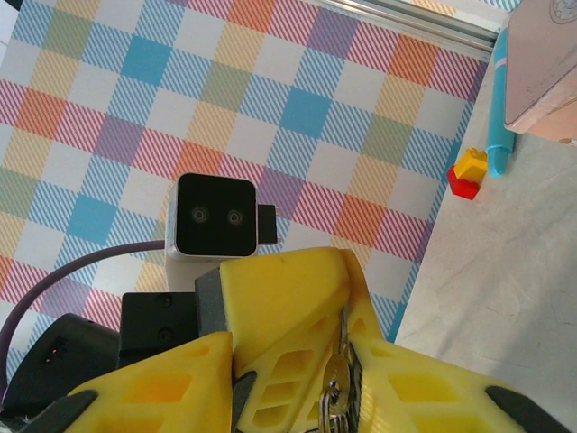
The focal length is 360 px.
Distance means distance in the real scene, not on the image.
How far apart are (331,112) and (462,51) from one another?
0.969 feet

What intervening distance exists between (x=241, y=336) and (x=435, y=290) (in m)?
0.53

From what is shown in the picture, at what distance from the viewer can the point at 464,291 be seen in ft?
1.54

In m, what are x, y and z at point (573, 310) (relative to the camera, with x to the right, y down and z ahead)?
(0.246, 0.079, 0.298)

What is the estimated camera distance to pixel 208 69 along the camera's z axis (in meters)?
0.73

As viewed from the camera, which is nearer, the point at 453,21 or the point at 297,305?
the point at 297,305

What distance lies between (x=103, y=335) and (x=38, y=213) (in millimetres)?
679

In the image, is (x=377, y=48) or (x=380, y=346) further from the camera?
(x=377, y=48)

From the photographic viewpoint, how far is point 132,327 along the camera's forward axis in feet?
0.45

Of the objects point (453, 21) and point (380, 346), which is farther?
point (453, 21)

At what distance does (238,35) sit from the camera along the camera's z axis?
731 millimetres

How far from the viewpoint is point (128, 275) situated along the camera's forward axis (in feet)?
2.39

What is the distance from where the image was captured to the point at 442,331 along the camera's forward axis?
0.49m

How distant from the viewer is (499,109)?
1.565ft

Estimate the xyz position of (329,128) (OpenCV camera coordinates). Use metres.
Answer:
(0.093, -0.183, 0.725)

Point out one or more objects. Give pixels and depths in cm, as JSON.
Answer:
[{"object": "key", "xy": [343, 321], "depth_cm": 9.4}, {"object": "small brassy padlock", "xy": [335, 375], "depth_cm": 9.4}]

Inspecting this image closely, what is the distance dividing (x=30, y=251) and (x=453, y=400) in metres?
0.88

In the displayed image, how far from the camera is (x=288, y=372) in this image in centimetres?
9.6
